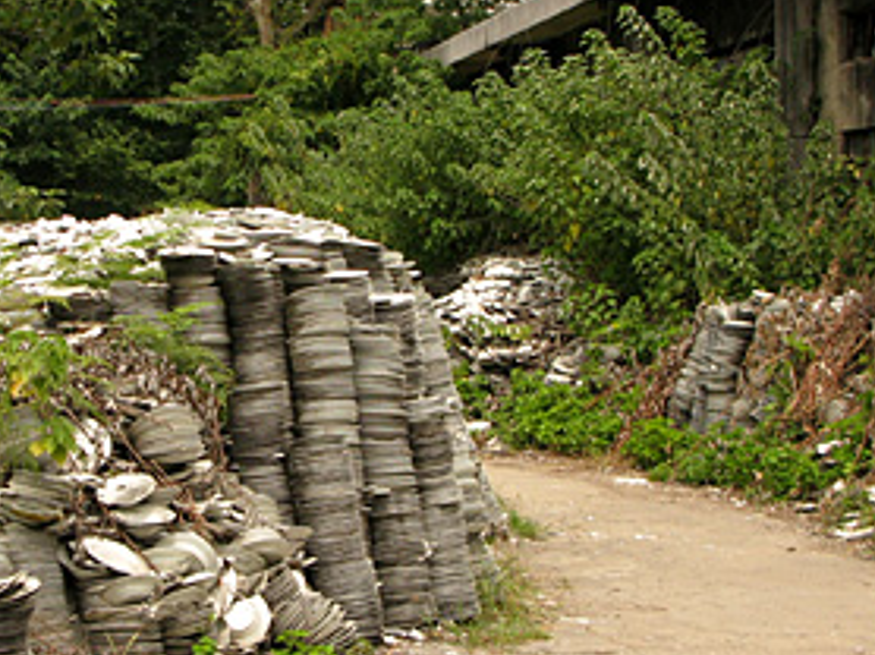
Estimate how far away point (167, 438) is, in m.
6.781
